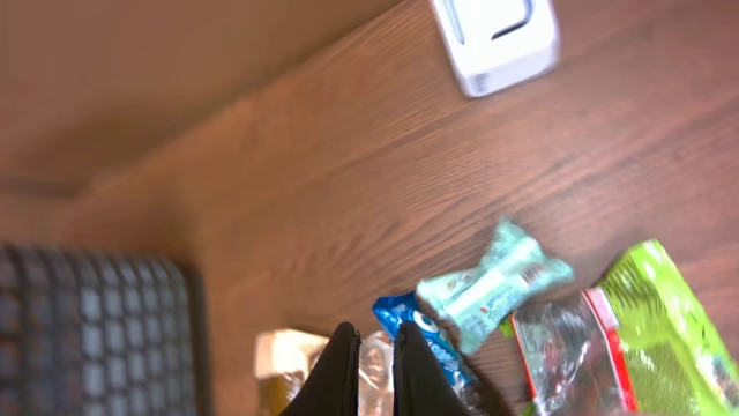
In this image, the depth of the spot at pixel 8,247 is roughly 12.9 in.
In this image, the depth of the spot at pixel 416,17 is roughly 17.9 in.
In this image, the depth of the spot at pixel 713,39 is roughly 13.1 in.
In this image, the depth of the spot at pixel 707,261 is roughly 12.5 in.
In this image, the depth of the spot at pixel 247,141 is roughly 21.1 in.
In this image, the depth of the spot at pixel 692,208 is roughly 12.8 in.
